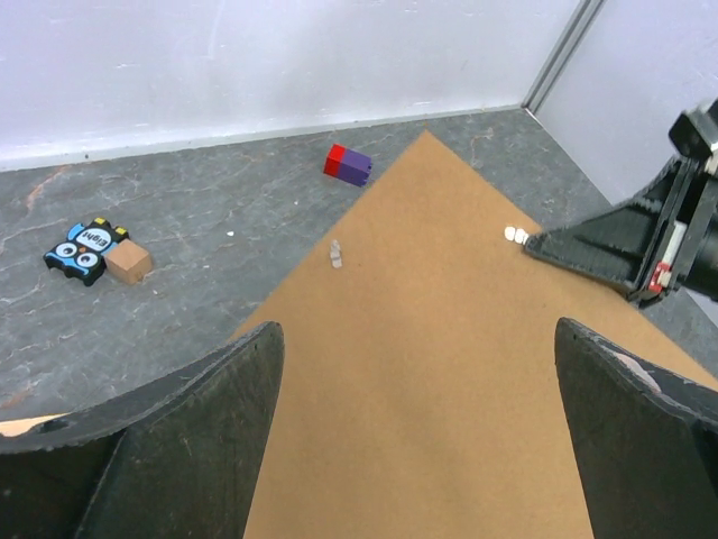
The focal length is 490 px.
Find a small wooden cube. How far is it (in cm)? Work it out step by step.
Location: (127, 258)
Endpoints: (114, 248), (143, 276)
Size in the image = √((143 − 114)² + (276 − 248)²) = 40 px
Physical size ≈ 3.9 cm
Distance from the camera = focal length × physical size / size in the image = 490 × 3.9 / 40 = 47.8 cm
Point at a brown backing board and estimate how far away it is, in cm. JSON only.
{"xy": [421, 442], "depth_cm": 34.5}
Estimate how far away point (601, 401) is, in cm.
10.9
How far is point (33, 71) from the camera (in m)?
0.502
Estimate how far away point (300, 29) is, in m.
0.618
